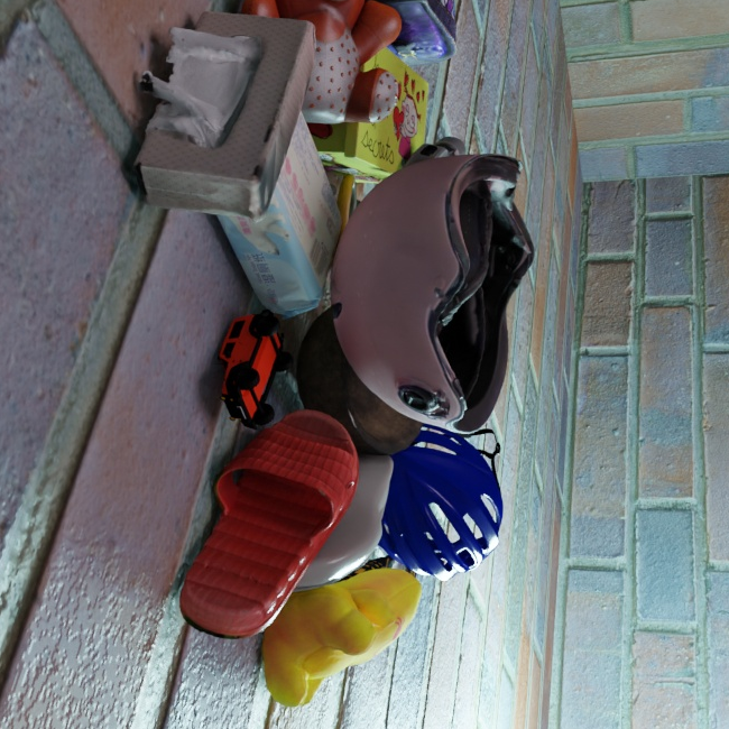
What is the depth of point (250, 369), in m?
0.807
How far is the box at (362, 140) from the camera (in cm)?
106.4
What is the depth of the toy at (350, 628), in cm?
97.0
